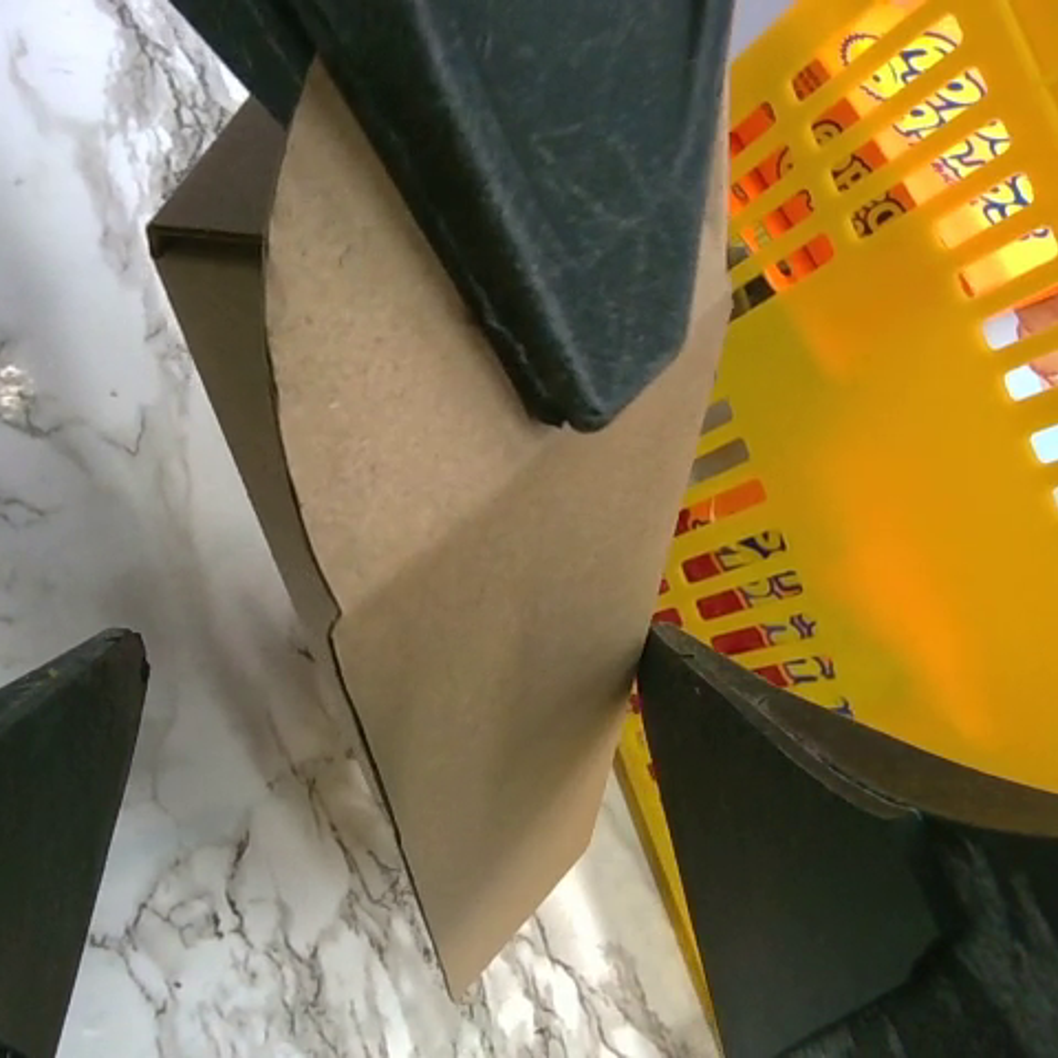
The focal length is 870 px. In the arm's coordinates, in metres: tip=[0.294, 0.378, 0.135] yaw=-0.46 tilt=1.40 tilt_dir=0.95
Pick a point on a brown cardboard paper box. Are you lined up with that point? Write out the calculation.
Brown cardboard paper box: at (459, 552)
Spot straight below the gripper: (96, 759)
Error right in the picture ~ -0.043 m (as if seen from straight overhead; perspective puts the point's pixel right of the landing spot)
Error up in the picture ~ -0.017 m (as if seen from straight overhead; perspective puts the point's pixel above the landing spot)
Picture right, in the arm's axes = (cos(yaw), sin(yaw)) = (cos(-0.46), sin(-0.46)) = (0.896, -0.444)
Picture up, in the arm's axes = (-sin(yaw), cos(yaw)) = (0.444, 0.896)
Move = error right * picture right + error up * picture up = -0.043 * (0.896, -0.444) + (-0.017) * (0.444, 0.896) = (-0.046, 0.004) m
Goal = tip + move = (0.294, 0.378) + (-0.046, 0.004) = (0.248, 0.382) m
Length of the move = sqrt((-0.046)**2 + 0.004**2) = 0.046 m
Lined up (within 0.02 m)? 0.046 >= 0.02, so no
